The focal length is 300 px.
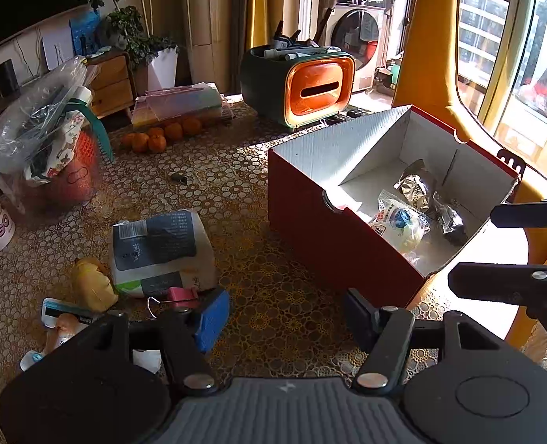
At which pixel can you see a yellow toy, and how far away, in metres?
[92, 282], 0.265 metres

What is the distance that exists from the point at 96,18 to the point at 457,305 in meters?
2.105

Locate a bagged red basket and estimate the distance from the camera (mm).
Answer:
(53, 146), 348 mm

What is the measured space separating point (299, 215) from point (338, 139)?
0.131 meters

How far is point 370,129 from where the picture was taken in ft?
1.319

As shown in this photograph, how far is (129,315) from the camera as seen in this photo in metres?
0.292

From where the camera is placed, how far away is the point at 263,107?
0.534m

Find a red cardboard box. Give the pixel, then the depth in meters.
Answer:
[329,237], 0.285 meters

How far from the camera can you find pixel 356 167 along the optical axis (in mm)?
435

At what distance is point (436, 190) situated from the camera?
14.92 inches

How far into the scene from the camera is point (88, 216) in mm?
400

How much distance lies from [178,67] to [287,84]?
5.128 feet

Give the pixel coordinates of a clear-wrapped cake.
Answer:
(398, 223)

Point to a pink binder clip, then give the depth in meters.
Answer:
(179,298), 0.277 meters

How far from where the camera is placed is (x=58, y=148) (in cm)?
35.1

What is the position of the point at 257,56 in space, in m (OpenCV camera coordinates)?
(-0.032, -0.303, 0.480)

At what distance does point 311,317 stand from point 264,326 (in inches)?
1.97

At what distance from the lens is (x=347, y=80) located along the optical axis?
0.547m

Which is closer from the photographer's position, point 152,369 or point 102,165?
point 152,369

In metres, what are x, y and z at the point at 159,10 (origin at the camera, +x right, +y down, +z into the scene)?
(-0.703, -1.276, 1.349)

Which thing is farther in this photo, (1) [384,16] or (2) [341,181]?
(1) [384,16]
